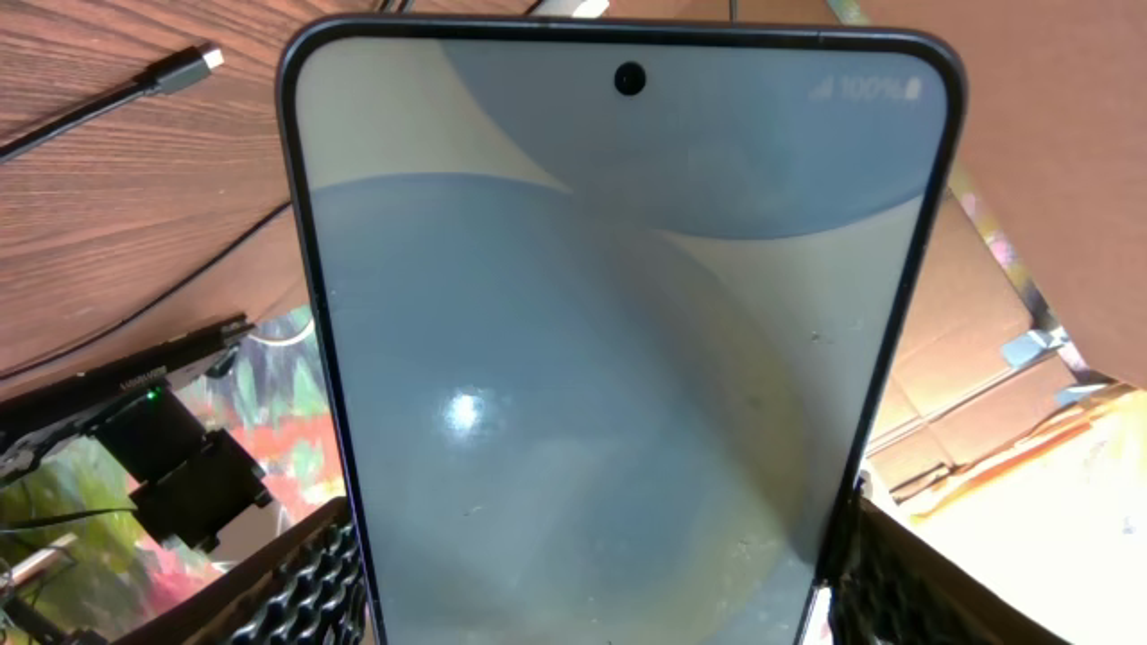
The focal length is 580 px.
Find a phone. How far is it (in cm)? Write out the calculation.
Position in the image: (615, 205)
Edge pixels: (318, 330), (898, 330)
Size in pixels = 898 − 318 = 580 px
Actual size ≈ 7.5 cm
Distance = focal length × actual size / size in pixels = 580 × 7.5 / 580 = 7.5 cm
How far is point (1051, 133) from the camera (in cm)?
56.4
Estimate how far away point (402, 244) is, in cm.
7.1
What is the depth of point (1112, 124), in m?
0.492
